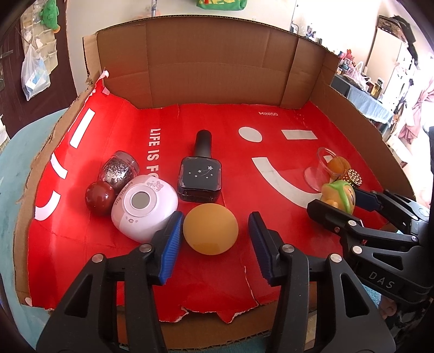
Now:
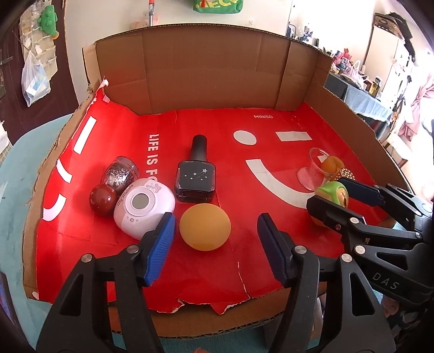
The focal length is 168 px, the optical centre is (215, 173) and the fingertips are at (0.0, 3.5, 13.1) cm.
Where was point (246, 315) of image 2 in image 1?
[256, 323]
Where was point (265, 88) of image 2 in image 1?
[270, 85]
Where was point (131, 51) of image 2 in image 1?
[133, 42]
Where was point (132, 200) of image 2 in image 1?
[131, 199]
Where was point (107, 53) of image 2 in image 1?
[108, 44]
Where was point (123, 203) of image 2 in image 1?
[121, 201]
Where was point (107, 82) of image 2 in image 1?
[107, 74]
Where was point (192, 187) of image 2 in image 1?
[197, 185]
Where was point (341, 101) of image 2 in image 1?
[347, 100]
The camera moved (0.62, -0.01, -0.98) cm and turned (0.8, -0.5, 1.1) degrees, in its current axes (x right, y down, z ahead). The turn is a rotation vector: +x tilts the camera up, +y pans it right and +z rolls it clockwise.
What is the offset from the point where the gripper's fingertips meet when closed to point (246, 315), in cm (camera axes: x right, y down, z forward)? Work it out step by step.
Match in image 1: (256, 323)
Lens distortion: too large to triangulate
Depth by eye ≈ 6.9 cm
Right of the camera ≈ 1.8 cm
Down from the camera ≈ 8.1 cm
From the fingertips = (right, down, depth) - fingertips = (1.8, 8.1, 6.9) - (0.0, 3.5, 13.1) = (1.8, 4.6, -6.2) cm
Is that point where the fingertips would close? no
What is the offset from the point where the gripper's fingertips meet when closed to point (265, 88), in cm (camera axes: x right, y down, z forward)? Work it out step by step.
Match in image 1: (270, 85)
Lens distortion: too large to triangulate
Depth by eye ≈ 24.4 cm
Right of the camera ≈ 8.2 cm
Down from the camera ≈ -14.1 cm
From the fingertips = (right, down, depth) - fingertips = (8.2, -14.1, 24.4) - (0.0, 3.5, 13.1) = (8.2, -17.6, 11.3) cm
Is that point where the fingertips would close? no
